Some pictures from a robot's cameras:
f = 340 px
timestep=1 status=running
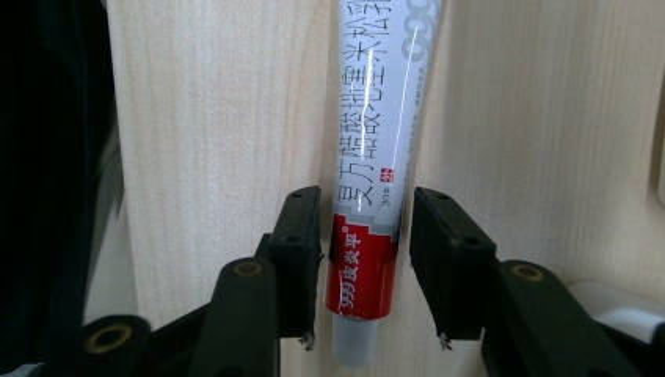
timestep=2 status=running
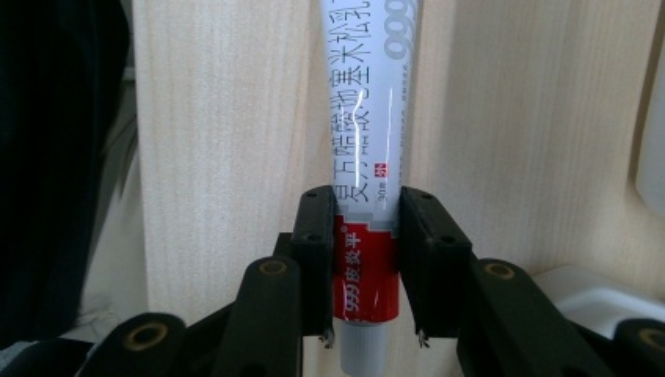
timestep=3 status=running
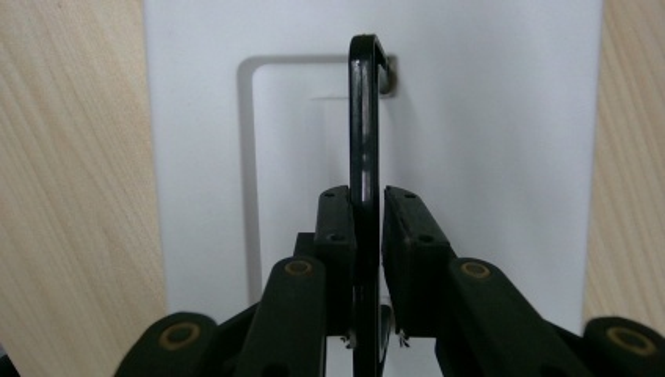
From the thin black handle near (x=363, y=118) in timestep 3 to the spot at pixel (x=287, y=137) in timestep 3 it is 5 centimeters.
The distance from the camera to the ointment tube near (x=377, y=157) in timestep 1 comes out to 8 centimeters.
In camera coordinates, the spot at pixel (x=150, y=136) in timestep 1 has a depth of 11 centimeters.
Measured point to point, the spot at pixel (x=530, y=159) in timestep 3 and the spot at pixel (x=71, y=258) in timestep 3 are 21 centimeters apart.
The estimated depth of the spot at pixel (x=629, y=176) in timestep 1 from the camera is 11 centimeters.
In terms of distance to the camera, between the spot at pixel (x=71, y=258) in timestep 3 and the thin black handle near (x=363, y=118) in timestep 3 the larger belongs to the spot at pixel (x=71, y=258) in timestep 3.
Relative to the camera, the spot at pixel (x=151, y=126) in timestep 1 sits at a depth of 11 centimeters.
